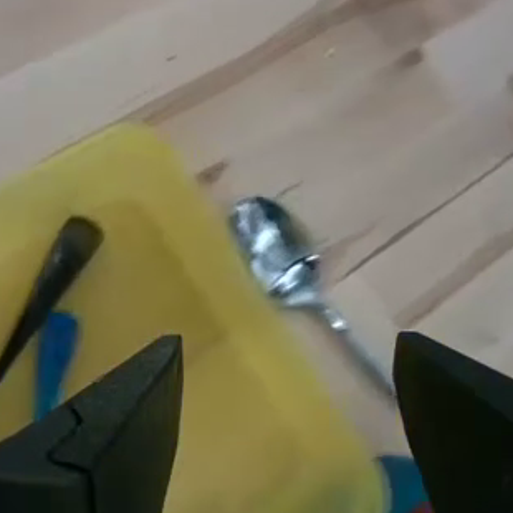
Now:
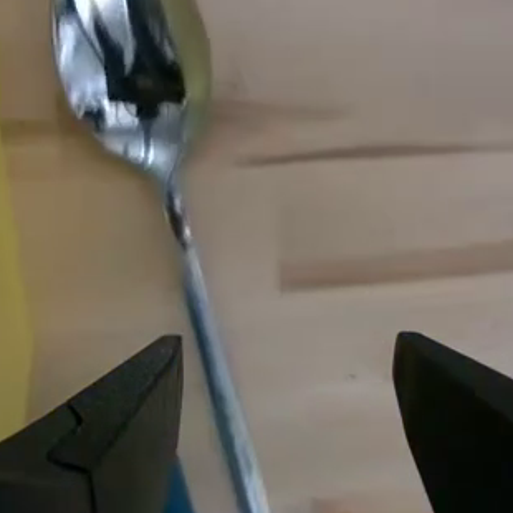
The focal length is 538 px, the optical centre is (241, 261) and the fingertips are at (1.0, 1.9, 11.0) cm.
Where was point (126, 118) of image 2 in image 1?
[293, 281]
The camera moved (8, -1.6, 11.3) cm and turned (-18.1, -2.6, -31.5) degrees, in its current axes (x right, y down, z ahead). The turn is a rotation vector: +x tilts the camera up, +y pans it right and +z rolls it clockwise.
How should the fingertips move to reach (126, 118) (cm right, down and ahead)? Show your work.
Same point in image 1: (293, 281)
Lens distortion: small
With the camera's turn undone = (293, 281) rotated by (18.1, 2.6, 31.5) degrees = (347, 148)
Shift in x = 347 - 126 = 221 px
Pixels from centre = 347 - 241 = 106 px
Depth = (focal length * move right - pixels from centre * move ahead) / shift = (538 * 8 - 106 * 11.3) / 221 = (4304 - 1197.8) / 221 = 3106.2 / 221 = 14.1 cm
Right of the camera = (x - centre x) * depth / focal length = (126 - 241) * 14.1 / 538 = -3.0 cm
Down from the camera = (y - centre y) * depth / focal length = (118 - 261) * 14.1 / 538 = -3.7 cm
Offset = (right, down, depth) - fingertips = (-3.0, -3.7, 14.1) - (1.0, 1.9, 11.0) = (-4.0, -5.6, 3.1) cm
Would closing now pinch that exact spot? no
